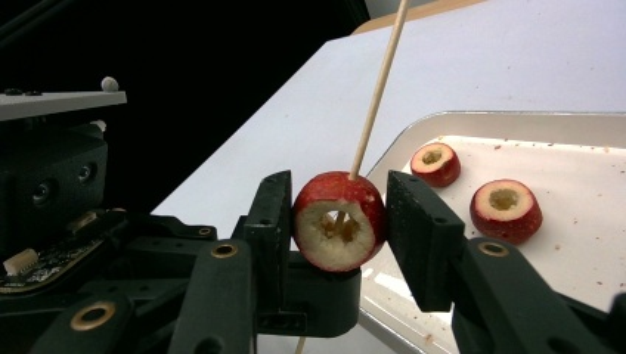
Q1. For my depth test, please say which of the tray at (555,151) and the round apple slice at (340,241) is the farther object.
a) the tray b) the round apple slice
A1. a

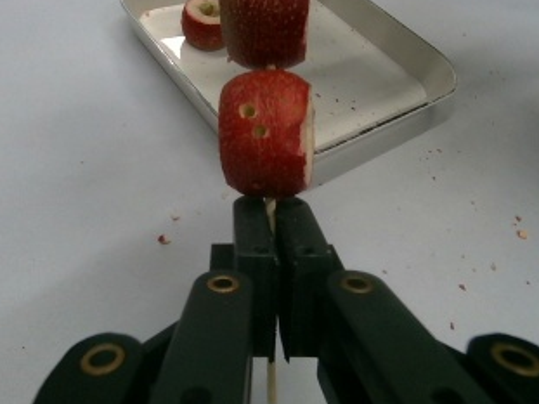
Q2. For my depth test, please say which of the tray at (378,73) and the fruit chunk at (266,103) is the farther object.
a) the fruit chunk b) the tray
A2. b

